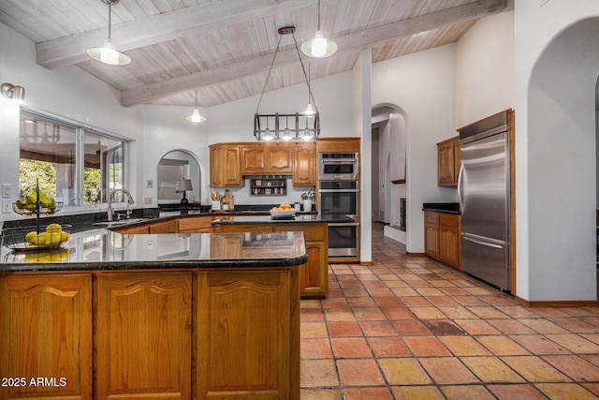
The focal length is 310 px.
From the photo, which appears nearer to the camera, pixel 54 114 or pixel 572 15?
pixel 572 15

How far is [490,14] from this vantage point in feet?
14.2

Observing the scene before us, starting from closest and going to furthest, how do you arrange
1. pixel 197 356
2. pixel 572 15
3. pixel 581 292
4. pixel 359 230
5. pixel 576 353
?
1. pixel 197 356
2. pixel 576 353
3. pixel 572 15
4. pixel 581 292
5. pixel 359 230

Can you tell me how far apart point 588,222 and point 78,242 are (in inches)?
181

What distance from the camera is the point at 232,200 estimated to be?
595cm

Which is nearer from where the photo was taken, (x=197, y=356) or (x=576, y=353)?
(x=197, y=356)

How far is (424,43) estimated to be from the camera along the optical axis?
17.6 ft

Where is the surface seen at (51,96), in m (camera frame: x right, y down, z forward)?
(-2.65, -1.10, 3.28)

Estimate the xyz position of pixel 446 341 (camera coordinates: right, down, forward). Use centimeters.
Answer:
(117, 112, 244)

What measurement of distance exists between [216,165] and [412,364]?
15.7 feet

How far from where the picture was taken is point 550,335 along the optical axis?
2.53 meters

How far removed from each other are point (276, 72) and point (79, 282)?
14.6ft

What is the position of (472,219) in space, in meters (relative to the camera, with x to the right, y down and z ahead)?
(2.30, 0.26, 4.10)

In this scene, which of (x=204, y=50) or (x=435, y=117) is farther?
(x=435, y=117)

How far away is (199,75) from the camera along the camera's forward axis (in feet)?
14.4

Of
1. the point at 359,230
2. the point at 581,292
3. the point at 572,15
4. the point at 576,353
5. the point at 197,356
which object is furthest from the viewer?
the point at 359,230

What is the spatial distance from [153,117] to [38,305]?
4.78m

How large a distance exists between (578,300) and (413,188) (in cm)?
292

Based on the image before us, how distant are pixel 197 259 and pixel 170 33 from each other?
2.54 meters

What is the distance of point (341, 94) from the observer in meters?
5.89

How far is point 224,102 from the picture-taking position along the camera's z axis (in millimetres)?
6027

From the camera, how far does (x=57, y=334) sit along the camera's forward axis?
4.80ft

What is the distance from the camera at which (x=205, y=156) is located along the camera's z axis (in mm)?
6047
